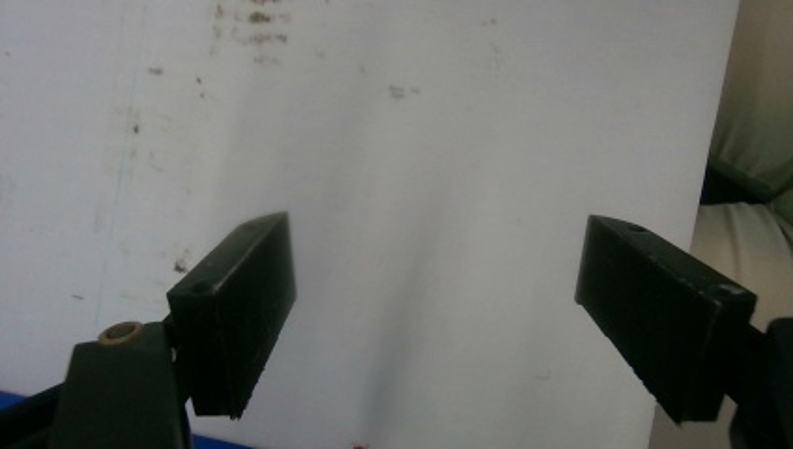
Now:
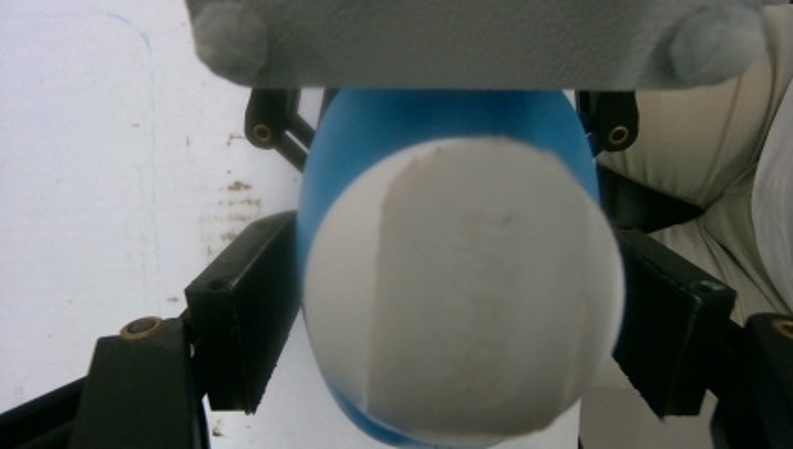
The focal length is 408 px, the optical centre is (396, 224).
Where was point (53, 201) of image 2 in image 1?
out of view
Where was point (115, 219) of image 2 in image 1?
out of view
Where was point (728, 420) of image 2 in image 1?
on the gripper
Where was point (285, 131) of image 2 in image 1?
moved
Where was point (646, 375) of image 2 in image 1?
on the gripper
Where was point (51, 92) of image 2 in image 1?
out of view
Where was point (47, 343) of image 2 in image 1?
out of view
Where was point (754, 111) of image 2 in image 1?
out of view
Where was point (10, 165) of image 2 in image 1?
out of view
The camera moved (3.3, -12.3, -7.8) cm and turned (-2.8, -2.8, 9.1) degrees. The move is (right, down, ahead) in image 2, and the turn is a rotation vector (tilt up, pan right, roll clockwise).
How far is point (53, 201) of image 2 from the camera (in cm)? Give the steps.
Same point in image 1: out of view, so can't triangulate
Depth by eye ≈ 29.0 cm
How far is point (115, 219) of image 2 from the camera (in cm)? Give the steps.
Same point in image 1: out of view, so can't triangulate
Depth by eye ≈ 28.8 cm
